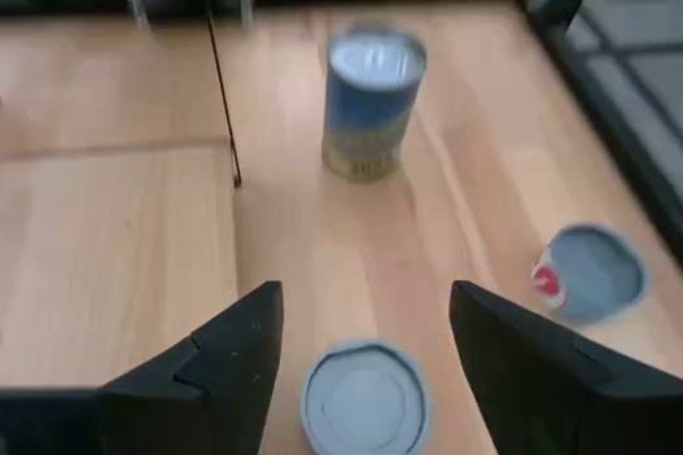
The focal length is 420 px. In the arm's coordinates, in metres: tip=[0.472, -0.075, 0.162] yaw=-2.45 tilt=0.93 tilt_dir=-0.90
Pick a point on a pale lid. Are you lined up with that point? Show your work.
Pale lid: pixel (367, 402)
Spot straight below the gripper: (345, 400)
Error right in the image ≈ 0.011 m
Error up in the image ≈ 0.000 m
Image right, in the arm's axes = (cos(yaw), sin(yaw)) = (cos(-2.45), sin(-2.45)) = (-0.770, -0.638)
Image up, in the arm's axes = (-sin(yaw), cos(yaw)) = (0.638, -0.770)
Move = error right * image right + error up * image up = 0.011 * (-0.770, -0.638) + 0.000 * (0.638, -0.770) = (-0.008, -0.007) m
Target = tip + move = (0.472, -0.075) + (-0.008, -0.007) = (0.464, -0.082) m
Distance to move = sqrt((-0.008)^2 + (-0.007)^2) = 0.011 m
Lined up (within 0.02 m)? 0.011 < 0.02, so yes
